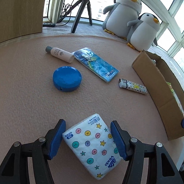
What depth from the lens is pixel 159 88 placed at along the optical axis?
185 millimetres

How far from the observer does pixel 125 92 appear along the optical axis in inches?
7.49

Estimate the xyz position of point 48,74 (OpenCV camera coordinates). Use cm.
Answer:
(-8.0, -3.3, 15.6)

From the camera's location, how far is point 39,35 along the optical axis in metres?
0.228

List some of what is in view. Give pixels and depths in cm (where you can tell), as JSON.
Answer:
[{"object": "blue packet", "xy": [98, 65], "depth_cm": 20.1}, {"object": "star-and-dot printed tissue pack", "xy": [92, 144], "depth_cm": 9.3}, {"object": "patterned lighter", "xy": [132, 86], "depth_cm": 19.4}, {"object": "wooden board", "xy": [5, 17]}, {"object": "blue round case", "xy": [66, 78], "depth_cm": 14.7}, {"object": "small white bottle", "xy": [60, 54], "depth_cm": 17.3}]

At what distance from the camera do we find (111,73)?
7.80 inches

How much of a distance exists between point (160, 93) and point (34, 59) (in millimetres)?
304

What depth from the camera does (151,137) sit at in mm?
148

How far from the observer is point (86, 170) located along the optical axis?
0.092 meters

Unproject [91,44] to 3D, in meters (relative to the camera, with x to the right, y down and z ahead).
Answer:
(0.000, -0.146, 0.259)

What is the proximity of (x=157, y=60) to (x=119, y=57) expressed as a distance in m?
0.179

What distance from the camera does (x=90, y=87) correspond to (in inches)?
6.57

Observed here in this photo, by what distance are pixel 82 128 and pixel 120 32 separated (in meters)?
0.464

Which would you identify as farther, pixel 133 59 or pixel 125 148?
pixel 133 59

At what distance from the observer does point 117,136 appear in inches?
3.44

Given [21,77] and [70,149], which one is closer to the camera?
[70,149]

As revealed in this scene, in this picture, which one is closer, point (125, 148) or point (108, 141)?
point (125, 148)

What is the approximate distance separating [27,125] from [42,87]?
0.220ft
